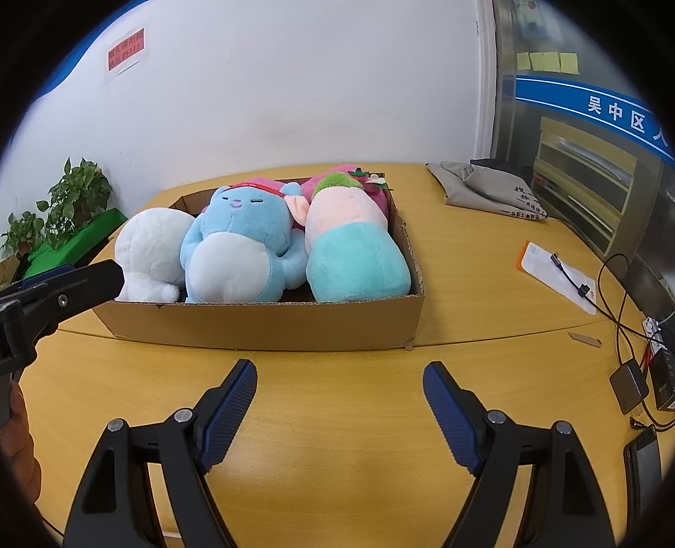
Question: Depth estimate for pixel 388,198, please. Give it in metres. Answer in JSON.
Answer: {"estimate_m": 0.381}

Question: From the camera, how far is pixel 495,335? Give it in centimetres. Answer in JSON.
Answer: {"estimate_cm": 28.1}

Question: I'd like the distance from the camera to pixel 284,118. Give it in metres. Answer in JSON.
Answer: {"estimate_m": 0.750}

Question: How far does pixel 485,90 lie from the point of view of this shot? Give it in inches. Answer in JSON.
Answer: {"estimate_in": 24.6}

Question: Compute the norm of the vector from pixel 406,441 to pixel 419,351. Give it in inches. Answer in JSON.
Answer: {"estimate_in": 4.1}

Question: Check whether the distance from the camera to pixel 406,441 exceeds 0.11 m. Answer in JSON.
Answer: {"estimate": true}

